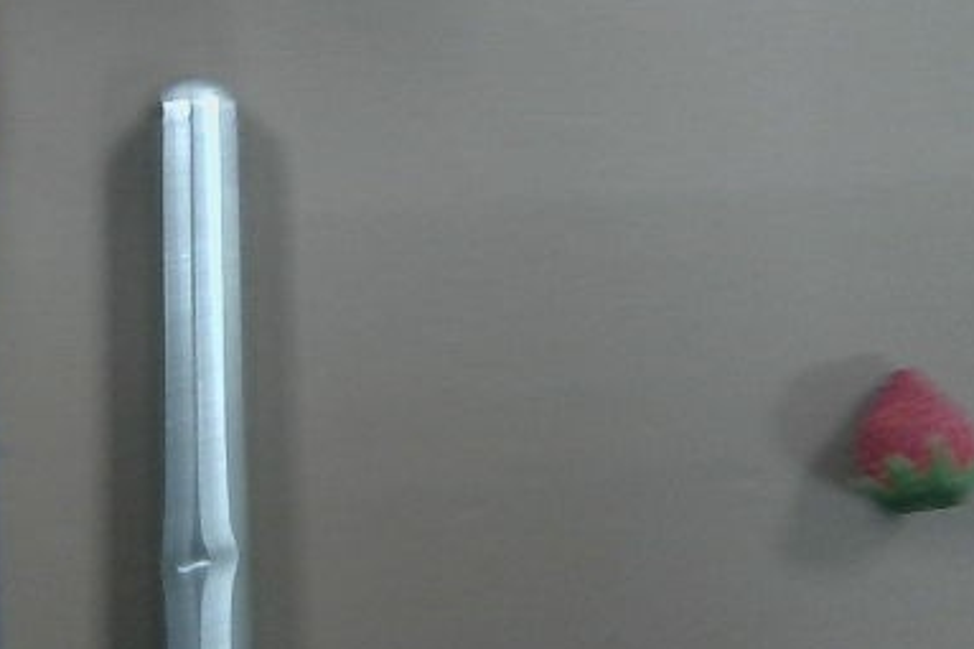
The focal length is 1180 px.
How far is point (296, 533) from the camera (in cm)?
30.9
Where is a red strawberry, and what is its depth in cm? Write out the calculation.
Pixel: (919, 446)
Edge pixels: (872, 496), (954, 405)
Size in pixels = √((954 - 872)² + (496 - 405)²) = 122 px
Physical size ≈ 3.2 cm
Depth = focal length · physical size / size in pixels = 1180 · 3.2 / 122 = 31.0 cm
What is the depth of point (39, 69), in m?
0.305
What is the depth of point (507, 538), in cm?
31.4
